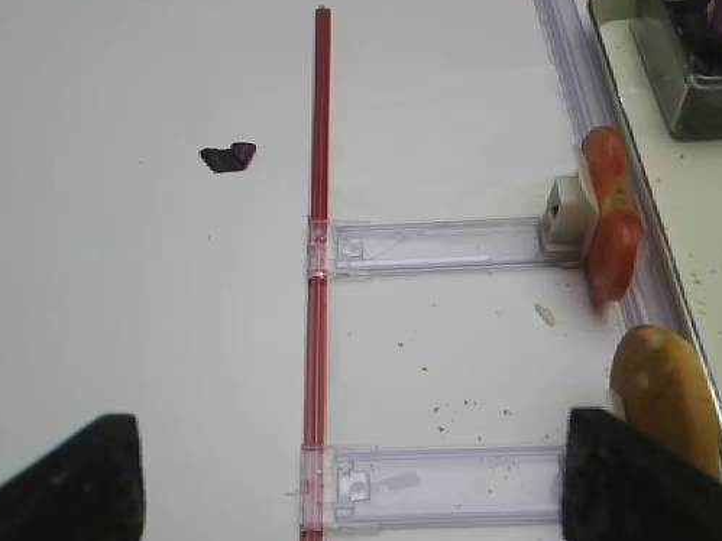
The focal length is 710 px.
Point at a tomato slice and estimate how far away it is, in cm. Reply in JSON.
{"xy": [609, 258], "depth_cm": 34.3}
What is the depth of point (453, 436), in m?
0.346
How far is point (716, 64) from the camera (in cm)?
42.7
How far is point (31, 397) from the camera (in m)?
0.372
